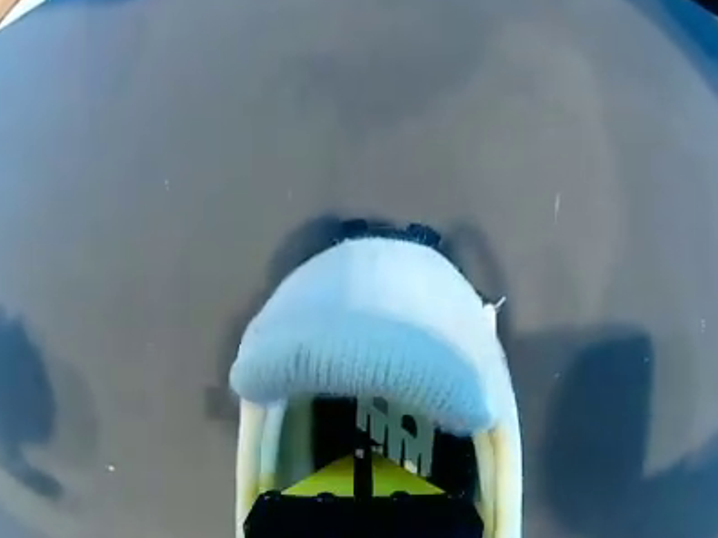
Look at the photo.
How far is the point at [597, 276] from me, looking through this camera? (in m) 0.160 m
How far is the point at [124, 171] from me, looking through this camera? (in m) 0.186 m
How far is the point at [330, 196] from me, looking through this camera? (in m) 0.174 m
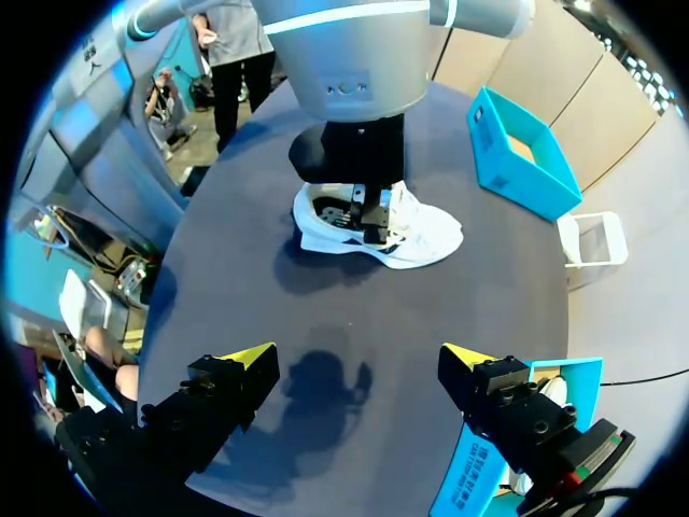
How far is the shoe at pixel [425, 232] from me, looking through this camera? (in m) 0.351 m
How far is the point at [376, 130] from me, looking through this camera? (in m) 0.147 m
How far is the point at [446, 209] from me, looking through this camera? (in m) 0.447 m
